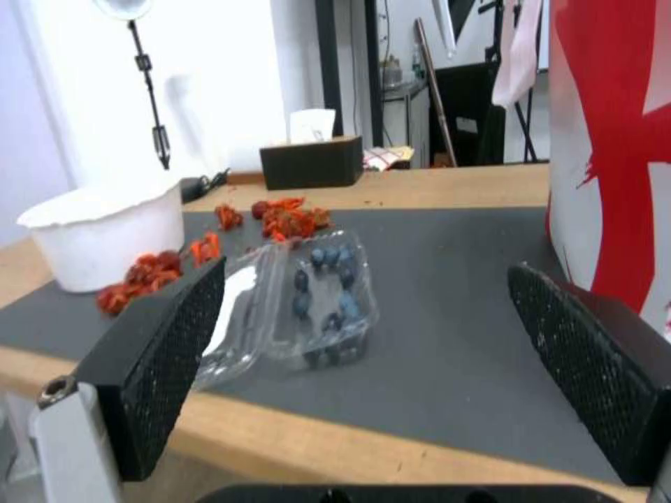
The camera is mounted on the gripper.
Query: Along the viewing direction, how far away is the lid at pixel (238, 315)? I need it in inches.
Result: It's 14 in away.
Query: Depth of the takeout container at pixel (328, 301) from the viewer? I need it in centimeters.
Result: The takeout container at pixel (328, 301) sits about 40 cm away.
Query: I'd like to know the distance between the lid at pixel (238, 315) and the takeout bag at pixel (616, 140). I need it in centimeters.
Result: It's about 33 cm.
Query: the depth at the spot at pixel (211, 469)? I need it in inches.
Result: The spot at pixel (211, 469) sits about 11 in away.
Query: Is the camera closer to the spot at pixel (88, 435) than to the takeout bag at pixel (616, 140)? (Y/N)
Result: Y
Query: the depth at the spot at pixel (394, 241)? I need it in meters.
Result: Approximately 0.50 m.
